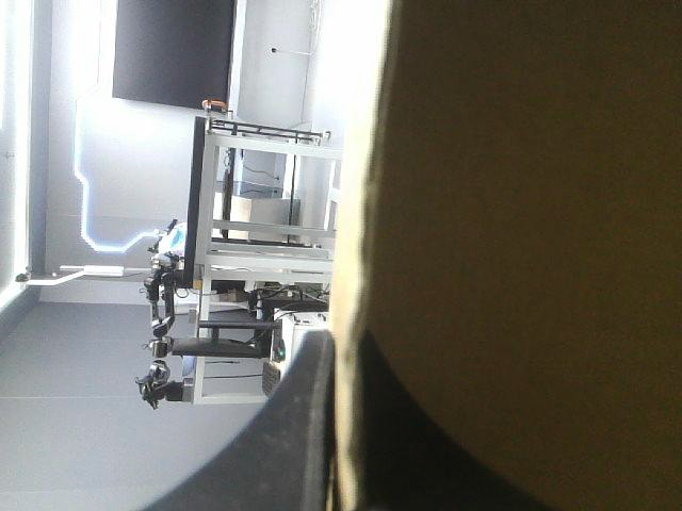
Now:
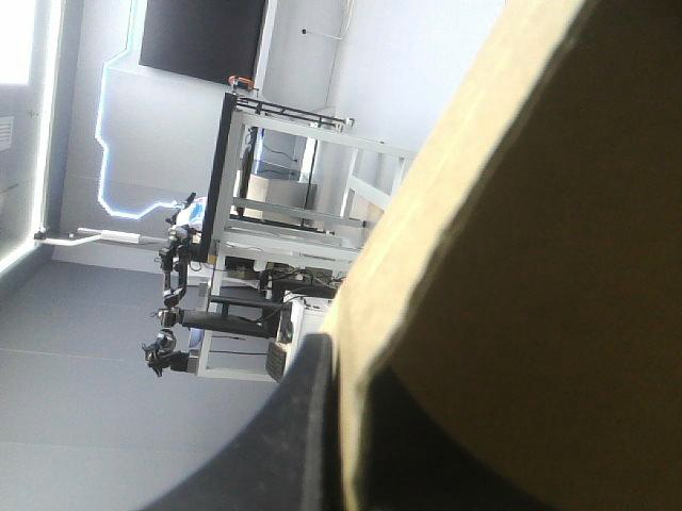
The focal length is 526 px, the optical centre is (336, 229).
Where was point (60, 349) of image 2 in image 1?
[53, 391]
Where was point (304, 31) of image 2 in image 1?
[274, 50]
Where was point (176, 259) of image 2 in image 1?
[162, 288]
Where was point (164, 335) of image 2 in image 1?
[157, 367]
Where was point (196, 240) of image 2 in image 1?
[180, 266]
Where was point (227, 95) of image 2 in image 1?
[198, 118]
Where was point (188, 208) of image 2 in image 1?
[169, 235]
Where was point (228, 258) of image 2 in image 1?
[216, 281]
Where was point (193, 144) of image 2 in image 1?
[173, 171]
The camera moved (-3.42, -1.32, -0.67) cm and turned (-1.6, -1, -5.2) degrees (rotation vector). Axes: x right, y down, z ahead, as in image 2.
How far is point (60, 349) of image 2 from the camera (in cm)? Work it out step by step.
Match in image 1: (53, 391)
Lens distortion: small
Corrected for the turn = (53, 391) rotated by (1.6, 1, 5.2) degrees = (54, 348)
Shift in x = 54 - 60 = -6 px, too small to triangulate
Depth ≈ 373.0 cm
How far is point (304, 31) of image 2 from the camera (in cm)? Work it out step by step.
Match in image 1: (274, 50)
Lens distortion: small
Corrected for the turn = (274, 50) rotated by (1.6, 1, 5.2) degrees = (300, 29)
Shift in x = 300 - 304 = -4 px, too small to triangulate
Depth ≈ 441.2 cm
